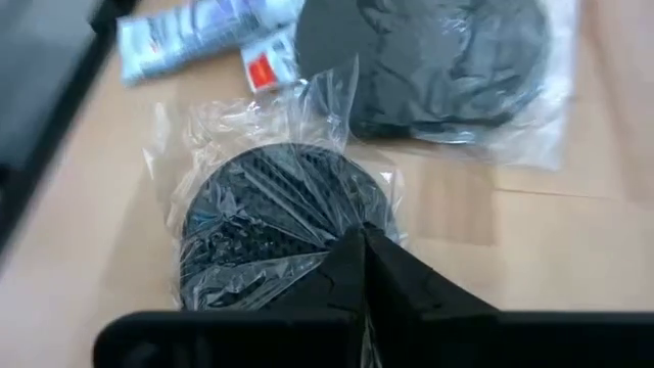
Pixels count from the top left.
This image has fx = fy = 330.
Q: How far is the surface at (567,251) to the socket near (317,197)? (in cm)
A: Can't see any socket
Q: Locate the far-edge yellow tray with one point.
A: Far-edge yellow tray not found
Q: Please report the distance between the lens and the tube. (in cm)
A: ~14.5 centimetres
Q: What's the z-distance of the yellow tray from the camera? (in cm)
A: Not in this picture
Q: How far does the surface at (319,143) lie from the point of view of this shot? (in cm)
A: ~12.2 centimetres
